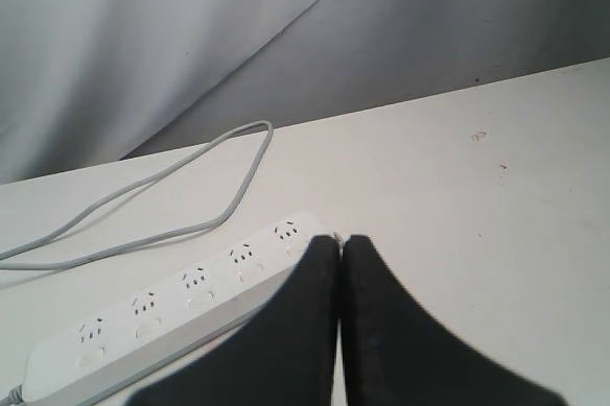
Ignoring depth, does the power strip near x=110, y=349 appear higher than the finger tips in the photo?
No.
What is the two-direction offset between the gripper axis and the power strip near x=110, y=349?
16.2 cm left, 19.3 cm down.
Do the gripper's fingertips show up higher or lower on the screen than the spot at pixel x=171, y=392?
Higher.
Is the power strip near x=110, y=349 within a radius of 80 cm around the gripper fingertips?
Yes.
